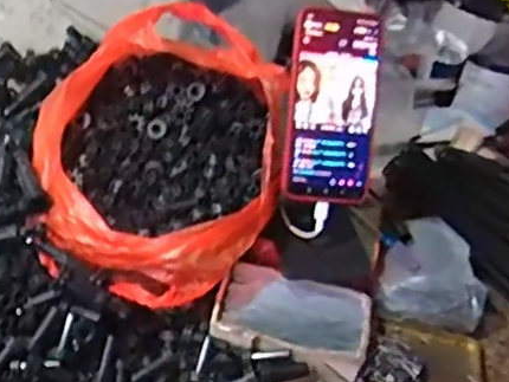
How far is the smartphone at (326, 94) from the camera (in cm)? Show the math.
Edges: (340, 10), (322, 202)
Real span parallel to the image plane ≈ 16.5 cm
Span in pixels = √((340 - 322)² + (202 - 10)²) = 193 px
Focal length ≈ 710 px
Distance = focal length × real span / span in pixels = 710 × 16.5 / 193 = 60.7 cm
